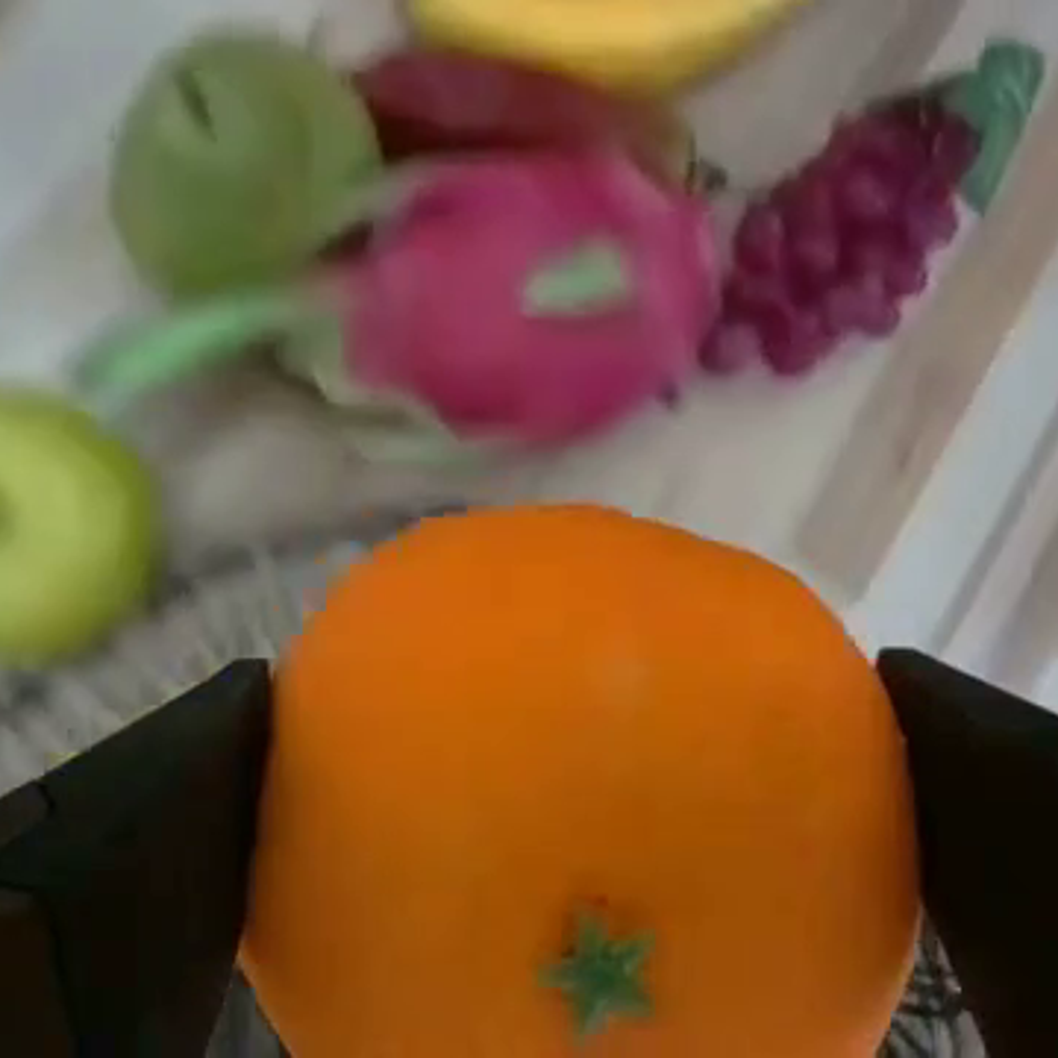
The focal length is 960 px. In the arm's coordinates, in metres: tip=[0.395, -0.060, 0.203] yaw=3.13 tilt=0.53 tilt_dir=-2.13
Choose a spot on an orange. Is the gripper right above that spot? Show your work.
Orange: at (589, 868)
Where the gripper would land: (564, 704)
Gap right in the image ≈ -0.008 m, ignoring height (the point only appears right of the landing spot because of the viewpoint)
Gap up in the image ≈ -0.012 m
Image right, in the arm's axes = (cos(yaw), sin(yaw)) = (cos(3.13), sin(3.13)) = (-1.000, 0.012)
Image up, in the arm's axes = (-sin(yaw), cos(yaw)) = (-0.012, -1.000)
Move = gap right * image right + gap up * image up = -0.008 * (-1.000, 0.012) + (-0.012) * (-0.012, -1.000) = (0.008, 0.012) m
Target = tip + move = (0.395, -0.060) + (0.008, 0.012) = (0.403, -0.048) m
Length of the move = sqrt(0.008^2 + 0.012^2) = 0.014 m
Lined up (within 0.02 m)? 0.014 < 0.02, so yes
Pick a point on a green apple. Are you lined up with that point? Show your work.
Green apple: at (1, 539)
Where the gripper would land: (564, 704)
Gap right in the image ≈ -0.086 m
Gap up in the image ≈ 0.030 m
Image right, in the arm's axes = (cos(yaw), sin(yaw)) = (cos(3.13), sin(3.13)) = (-1.000, 0.012)
Image up, in the arm's axes = (-sin(yaw), cos(yaw)) = (-0.012, -1.000)
Move = gap right * image right + gap up * image up = -0.086 * (-1.000, 0.012) + 0.030 * (-0.012, -1.000) = (0.086, -0.031) m
Target = tip + move = (0.395, -0.060) + (0.086, -0.031) = (0.481, -0.091) m
Length of the move = sqrt(0.086^2 + (-0.031)^2) = 0.091 m
Lined up (within 0.02 m)? 0.091 >= 0.02, so no
